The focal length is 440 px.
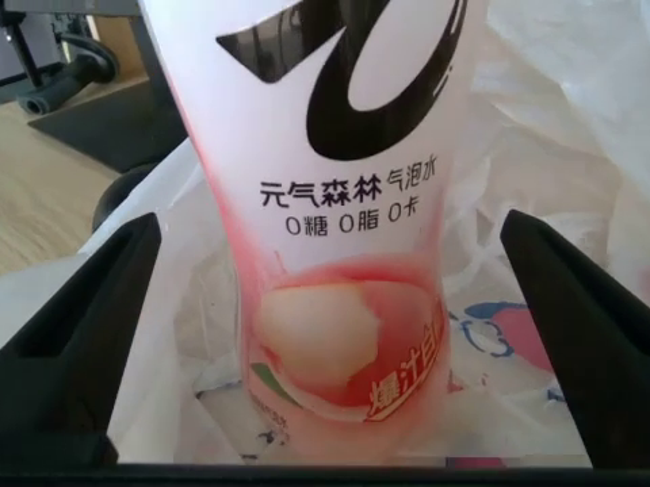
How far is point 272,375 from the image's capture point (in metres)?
0.11

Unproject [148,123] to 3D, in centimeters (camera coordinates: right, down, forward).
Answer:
(-17.1, -11.6, 41.9)

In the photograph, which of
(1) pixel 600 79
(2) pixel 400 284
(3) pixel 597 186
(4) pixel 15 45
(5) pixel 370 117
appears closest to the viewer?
(5) pixel 370 117

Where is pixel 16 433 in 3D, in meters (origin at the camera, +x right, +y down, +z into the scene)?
(-0.043, 0.026, 0.059)

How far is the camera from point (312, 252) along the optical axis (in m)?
0.09

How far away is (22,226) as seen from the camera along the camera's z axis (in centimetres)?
29.5

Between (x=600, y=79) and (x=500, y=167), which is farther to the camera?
(x=500, y=167)

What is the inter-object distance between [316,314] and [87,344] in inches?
1.78

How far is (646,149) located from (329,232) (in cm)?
15.3

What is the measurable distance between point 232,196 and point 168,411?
9.7cm

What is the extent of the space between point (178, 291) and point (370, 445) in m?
0.10

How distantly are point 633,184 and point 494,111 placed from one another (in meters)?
0.07

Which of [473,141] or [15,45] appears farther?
[15,45]

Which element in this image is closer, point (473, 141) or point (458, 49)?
point (458, 49)

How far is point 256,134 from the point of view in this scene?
2.73 inches

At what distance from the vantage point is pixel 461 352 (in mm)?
175

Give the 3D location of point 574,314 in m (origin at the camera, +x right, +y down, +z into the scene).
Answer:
(0.050, 0.014, 0.091)

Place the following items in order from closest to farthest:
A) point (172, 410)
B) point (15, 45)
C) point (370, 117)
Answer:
point (370, 117) < point (172, 410) < point (15, 45)

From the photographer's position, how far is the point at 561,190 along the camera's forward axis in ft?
0.72

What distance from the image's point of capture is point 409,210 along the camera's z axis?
8.5 centimetres

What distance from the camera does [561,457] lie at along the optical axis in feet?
0.46

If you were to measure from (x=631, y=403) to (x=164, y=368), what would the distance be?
134 millimetres

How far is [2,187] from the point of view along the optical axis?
35.2 centimetres
